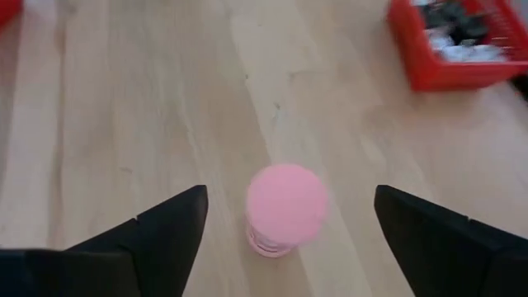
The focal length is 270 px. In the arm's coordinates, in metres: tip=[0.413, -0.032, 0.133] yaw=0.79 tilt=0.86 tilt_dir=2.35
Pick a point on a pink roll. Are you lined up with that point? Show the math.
Pink roll: at (286, 190)
Where the gripper would land, going straight down: (285, 215)
Offset right in the image: about 0.001 m
Offset up in the image: about 0.013 m
Image right, in the arm's axes = (cos(yaw), sin(yaw)) = (cos(0.79), sin(0.79)) = (0.704, 0.710)
Image up, in the arm's axes = (-sin(yaw), cos(yaw)) = (-0.710, 0.704)
Move = offset right * image right + offset up * image up = 0.001 * (0.704, 0.710) + 0.013 * (-0.710, 0.704) = (-0.009, 0.010) m
New position = tip + move = (0.413, -0.032) + (-0.009, 0.010) = (0.404, -0.022) m
Distance to move = sqrt((-0.009)^2 + 0.010^2) = 0.013 m
Lined up (within 0.02 m)? 0.013 < 0.02, so yes
